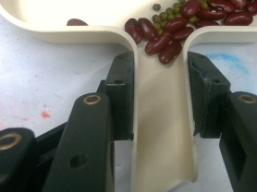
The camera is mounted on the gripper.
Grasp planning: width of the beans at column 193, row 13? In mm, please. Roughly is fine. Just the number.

11

